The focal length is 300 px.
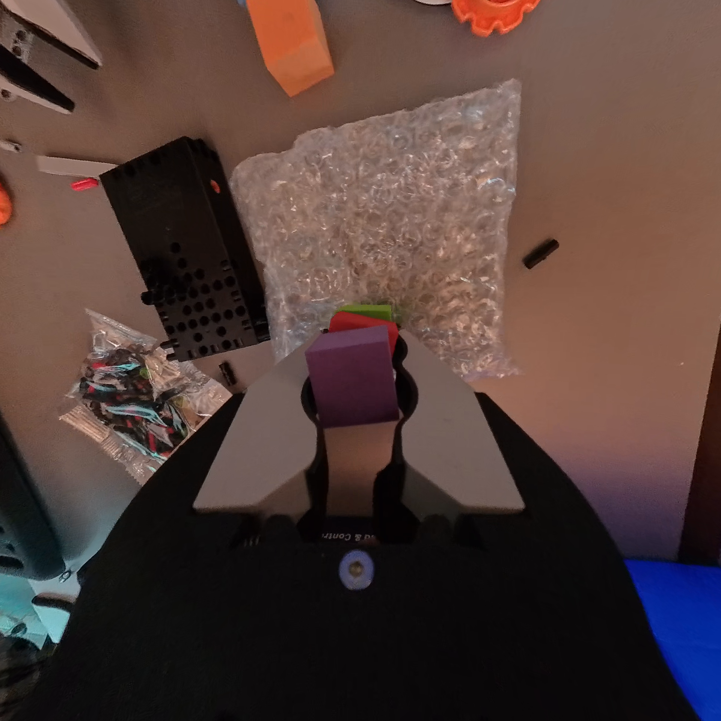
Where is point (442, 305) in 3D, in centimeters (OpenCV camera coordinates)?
(4.1, -2.7, 14.9)

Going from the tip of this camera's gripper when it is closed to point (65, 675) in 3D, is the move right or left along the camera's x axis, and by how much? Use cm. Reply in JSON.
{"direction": "left", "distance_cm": 4.1}

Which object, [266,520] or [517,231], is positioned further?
[517,231]

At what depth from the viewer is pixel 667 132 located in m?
0.130

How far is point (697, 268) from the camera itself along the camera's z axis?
14.2 cm

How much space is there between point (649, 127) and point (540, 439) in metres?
0.156

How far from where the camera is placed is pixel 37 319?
22.3 cm

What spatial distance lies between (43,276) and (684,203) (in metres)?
0.375

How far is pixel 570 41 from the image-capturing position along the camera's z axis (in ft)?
0.418

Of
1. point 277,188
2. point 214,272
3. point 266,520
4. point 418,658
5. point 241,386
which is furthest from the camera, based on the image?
point 241,386

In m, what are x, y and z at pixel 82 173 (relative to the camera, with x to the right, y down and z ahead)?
(-0.163, -0.109, 0.177)

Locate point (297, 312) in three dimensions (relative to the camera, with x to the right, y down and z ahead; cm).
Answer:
(-3.3, -2.5, 15.7)

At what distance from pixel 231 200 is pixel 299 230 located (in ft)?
0.192

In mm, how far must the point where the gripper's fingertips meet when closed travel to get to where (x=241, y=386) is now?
105

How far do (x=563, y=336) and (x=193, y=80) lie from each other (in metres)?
0.236

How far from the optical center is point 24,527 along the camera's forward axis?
27.4cm

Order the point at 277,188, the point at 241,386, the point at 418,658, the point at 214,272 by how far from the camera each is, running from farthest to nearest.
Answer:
the point at 241,386 → the point at 214,272 → the point at 277,188 → the point at 418,658

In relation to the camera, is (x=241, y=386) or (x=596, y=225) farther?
(x=241, y=386)

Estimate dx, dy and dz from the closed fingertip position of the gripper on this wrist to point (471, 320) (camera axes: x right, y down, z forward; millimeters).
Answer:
(54, -5, -5)

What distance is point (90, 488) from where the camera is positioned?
0.873ft

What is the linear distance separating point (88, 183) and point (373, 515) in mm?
280

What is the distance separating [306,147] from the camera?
13.3 cm

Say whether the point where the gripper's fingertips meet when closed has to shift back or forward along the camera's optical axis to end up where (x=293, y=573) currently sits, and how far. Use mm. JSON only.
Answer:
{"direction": "back", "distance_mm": 104}

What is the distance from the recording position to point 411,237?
0.143 m

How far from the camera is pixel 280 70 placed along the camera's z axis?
0.437 feet

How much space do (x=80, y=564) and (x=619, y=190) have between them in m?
0.515

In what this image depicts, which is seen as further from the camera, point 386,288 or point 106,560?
point 386,288
